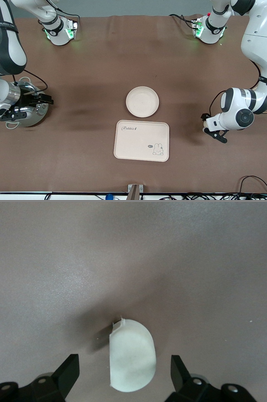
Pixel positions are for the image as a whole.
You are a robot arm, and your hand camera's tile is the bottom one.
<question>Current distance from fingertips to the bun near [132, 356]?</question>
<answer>3.8 centimetres</answer>
